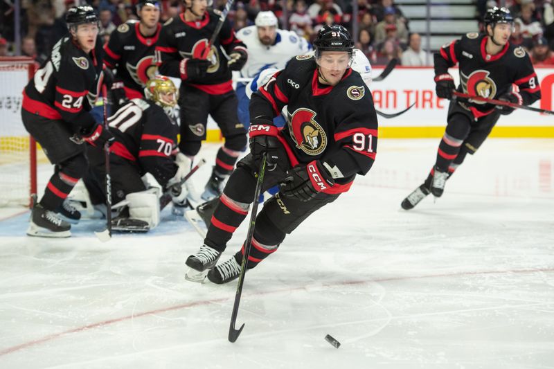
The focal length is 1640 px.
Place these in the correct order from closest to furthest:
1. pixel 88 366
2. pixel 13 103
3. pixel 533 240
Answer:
pixel 88 366 < pixel 533 240 < pixel 13 103

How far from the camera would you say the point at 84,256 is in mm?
6863

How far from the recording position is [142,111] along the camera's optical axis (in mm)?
7859

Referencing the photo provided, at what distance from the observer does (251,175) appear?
5602 mm

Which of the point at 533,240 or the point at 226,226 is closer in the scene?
the point at 226,226

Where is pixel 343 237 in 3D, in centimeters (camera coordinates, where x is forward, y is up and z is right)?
(770, -25, 31)

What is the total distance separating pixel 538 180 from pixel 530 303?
18.8 feet

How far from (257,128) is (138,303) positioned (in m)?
0.71

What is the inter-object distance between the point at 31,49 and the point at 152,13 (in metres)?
5.23

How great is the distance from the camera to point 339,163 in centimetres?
515

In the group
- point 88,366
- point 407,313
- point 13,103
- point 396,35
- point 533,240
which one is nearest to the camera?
point 88,366

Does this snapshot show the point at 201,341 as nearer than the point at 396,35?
Yes

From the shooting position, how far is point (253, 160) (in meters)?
5.52

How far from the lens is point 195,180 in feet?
36.2

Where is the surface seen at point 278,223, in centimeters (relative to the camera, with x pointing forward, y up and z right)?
(557, -13, 1)

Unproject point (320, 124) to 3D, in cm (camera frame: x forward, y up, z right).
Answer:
(545, 20, 14)

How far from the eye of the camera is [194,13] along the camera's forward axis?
9.06m

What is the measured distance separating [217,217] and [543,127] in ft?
35.6

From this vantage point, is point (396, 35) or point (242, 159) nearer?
point (242, 159)

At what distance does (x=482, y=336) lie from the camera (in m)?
4.82

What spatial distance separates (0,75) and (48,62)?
252cm

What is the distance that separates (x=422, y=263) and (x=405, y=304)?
3.90 feet

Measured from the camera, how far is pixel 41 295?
18.6 feet
